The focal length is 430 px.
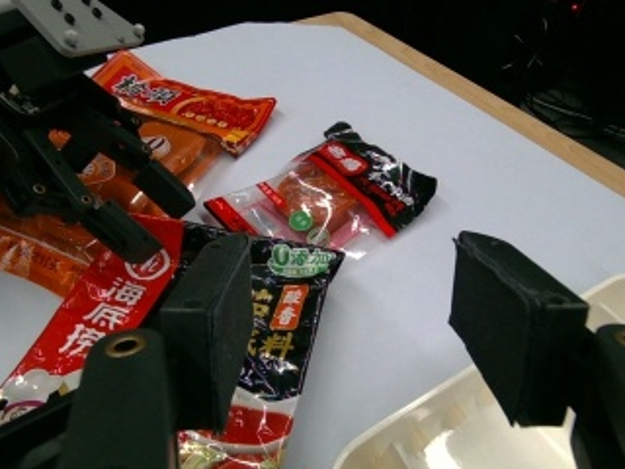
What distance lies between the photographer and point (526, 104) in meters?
1.753

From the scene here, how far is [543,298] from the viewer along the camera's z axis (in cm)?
6.9

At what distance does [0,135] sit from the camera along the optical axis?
0.668ft

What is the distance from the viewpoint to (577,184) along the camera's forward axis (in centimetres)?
37.7

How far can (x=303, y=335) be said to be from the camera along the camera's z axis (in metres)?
0.233

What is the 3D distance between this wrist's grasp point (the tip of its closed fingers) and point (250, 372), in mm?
132

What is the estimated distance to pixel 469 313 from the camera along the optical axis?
0.089 m

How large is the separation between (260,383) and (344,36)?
48.3 cm

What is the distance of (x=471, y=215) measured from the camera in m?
0.342

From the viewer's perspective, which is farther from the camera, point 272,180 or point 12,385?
point 272,180

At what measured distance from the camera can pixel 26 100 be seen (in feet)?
0.701

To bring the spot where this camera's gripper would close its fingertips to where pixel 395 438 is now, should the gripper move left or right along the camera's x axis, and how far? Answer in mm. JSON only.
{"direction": "right", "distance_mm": 27}

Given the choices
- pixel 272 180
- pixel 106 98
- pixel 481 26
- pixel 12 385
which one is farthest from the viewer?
pixel 481 26

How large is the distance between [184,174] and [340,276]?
0.152 m

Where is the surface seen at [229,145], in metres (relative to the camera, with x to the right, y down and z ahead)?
(-0.072, -0.077, 0.371)

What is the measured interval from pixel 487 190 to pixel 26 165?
33.1 cm

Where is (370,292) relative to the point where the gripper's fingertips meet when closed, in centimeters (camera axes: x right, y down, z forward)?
(2.9, 3.2, 17.5)

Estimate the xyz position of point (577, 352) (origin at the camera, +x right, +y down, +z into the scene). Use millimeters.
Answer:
(43, 19, 69)

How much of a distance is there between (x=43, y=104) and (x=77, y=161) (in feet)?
0.150

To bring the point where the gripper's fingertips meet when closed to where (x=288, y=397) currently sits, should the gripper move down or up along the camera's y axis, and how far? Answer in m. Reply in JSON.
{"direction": "down", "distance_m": 0.074}

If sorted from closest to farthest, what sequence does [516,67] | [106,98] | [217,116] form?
[106,98]
[217,116]
[516,67]

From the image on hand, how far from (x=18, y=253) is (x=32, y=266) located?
0.015m

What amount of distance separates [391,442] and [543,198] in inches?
10.97

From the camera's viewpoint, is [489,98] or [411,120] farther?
[489,98]

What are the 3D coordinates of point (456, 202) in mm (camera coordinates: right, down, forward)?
(120, -27, 352)

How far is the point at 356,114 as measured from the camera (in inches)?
16.99

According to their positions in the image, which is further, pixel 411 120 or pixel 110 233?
pixel 411 120
